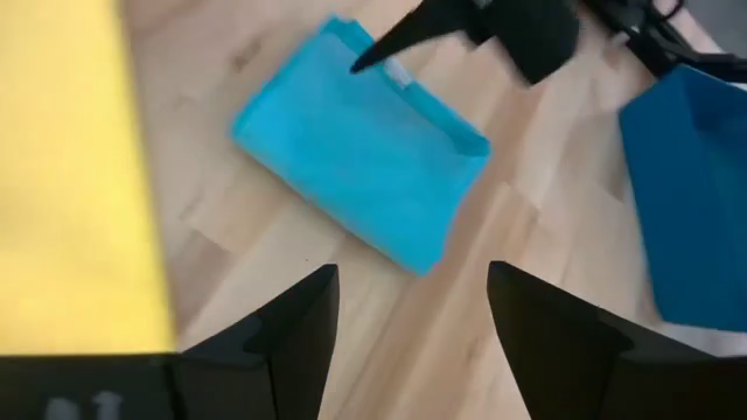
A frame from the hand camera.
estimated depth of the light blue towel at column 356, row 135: 254 millimeters
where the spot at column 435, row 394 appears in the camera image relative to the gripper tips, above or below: below
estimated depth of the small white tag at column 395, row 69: 267 millimeters
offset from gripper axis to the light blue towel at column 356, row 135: 24 millimeters to the left, then 18 millimeters up
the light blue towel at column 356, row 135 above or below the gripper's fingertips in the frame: above
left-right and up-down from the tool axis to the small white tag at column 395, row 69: 2 millimeters to the right, then 60 millimeters up
